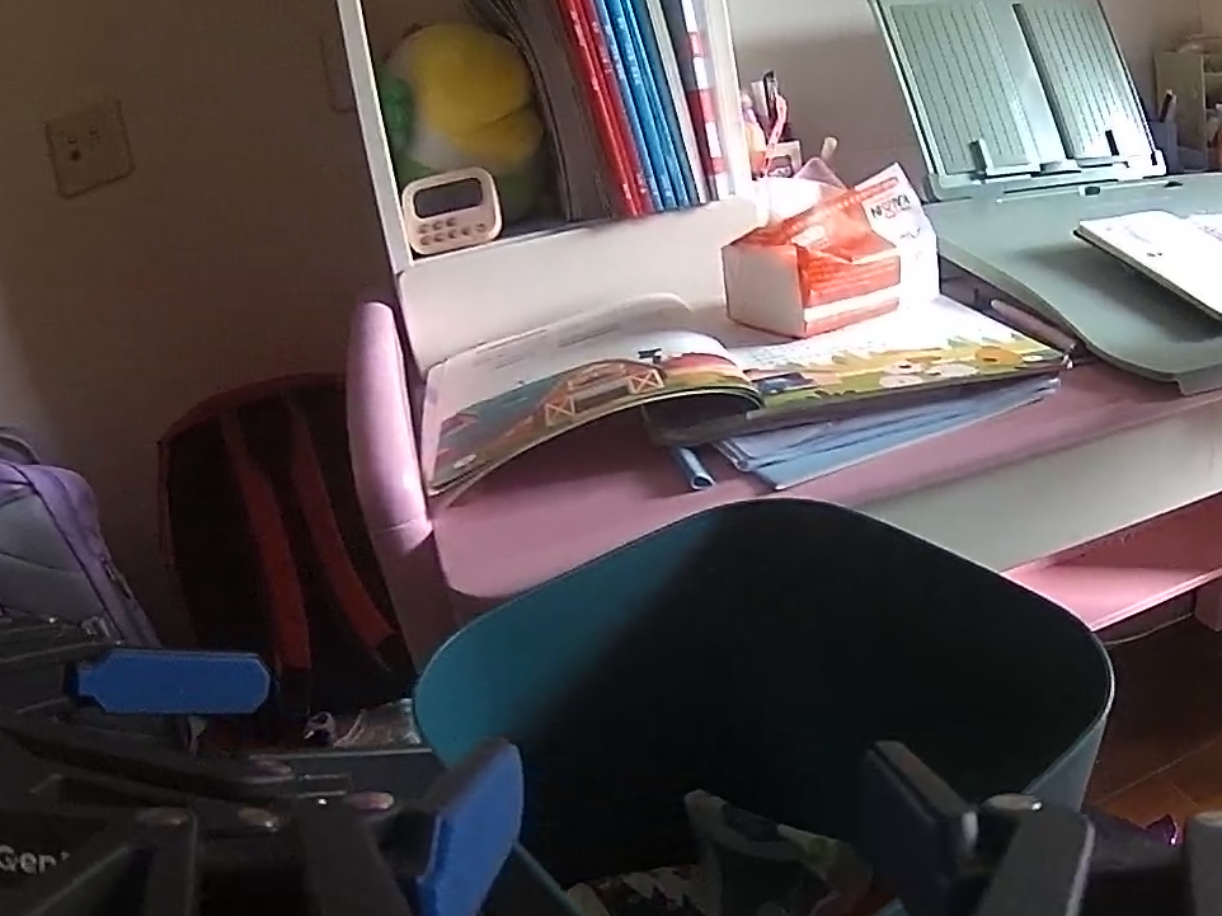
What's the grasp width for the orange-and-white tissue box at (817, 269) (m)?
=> 0.084 m
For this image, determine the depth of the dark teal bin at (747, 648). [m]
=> 0.482 m
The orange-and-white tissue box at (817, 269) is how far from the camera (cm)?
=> 60.3 cm
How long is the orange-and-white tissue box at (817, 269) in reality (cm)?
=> 15.8 cm
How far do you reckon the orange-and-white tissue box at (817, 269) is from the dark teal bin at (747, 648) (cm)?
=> 26.8 cm
